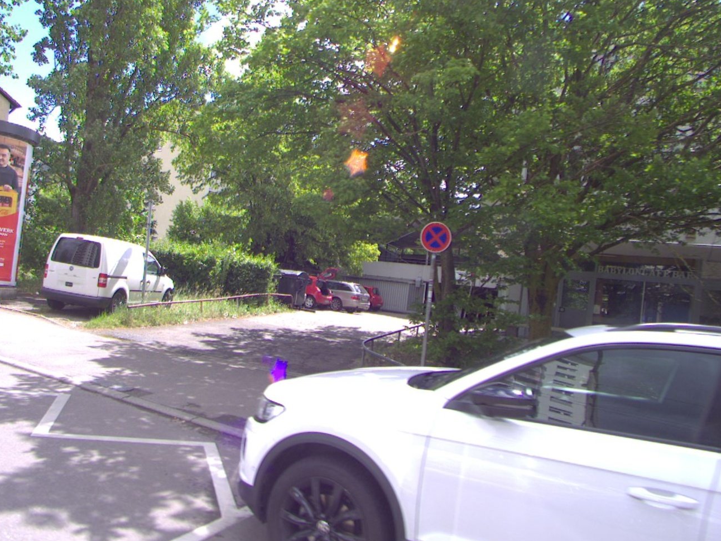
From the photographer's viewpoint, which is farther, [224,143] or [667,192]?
[667,192]

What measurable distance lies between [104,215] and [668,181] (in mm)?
14451

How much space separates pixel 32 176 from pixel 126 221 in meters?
3.05

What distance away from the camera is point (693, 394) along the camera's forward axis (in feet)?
11.5

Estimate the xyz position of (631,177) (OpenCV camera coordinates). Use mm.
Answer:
(4038, -1340, 8899)

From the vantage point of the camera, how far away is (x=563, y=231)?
8623mm

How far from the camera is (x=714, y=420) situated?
231cm

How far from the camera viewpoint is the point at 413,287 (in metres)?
34.7

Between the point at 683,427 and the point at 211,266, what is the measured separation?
16271 mm

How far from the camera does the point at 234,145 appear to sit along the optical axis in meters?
7.53

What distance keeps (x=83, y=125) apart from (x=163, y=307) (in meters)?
6.77

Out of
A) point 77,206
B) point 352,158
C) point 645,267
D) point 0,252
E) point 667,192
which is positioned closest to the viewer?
point 352,158

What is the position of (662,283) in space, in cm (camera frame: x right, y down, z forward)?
(1008, 44, 2000)

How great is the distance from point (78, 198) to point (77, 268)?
5.50 m

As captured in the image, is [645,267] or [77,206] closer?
[77,206]

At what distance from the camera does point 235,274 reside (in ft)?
58.8

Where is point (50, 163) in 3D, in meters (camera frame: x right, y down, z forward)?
(-9.50, -3.15, 15.93)

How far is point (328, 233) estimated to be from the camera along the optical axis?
9331 millimetres

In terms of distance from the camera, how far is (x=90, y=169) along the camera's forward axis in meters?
16.6

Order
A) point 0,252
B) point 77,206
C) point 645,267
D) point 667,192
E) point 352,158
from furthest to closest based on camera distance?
point 645,267 > point 77,206 > point 0,252 > point 667,192 > point 352,158

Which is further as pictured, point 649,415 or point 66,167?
point 66,167

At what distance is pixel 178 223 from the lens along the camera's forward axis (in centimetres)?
4547

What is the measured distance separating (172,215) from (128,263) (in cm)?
3903
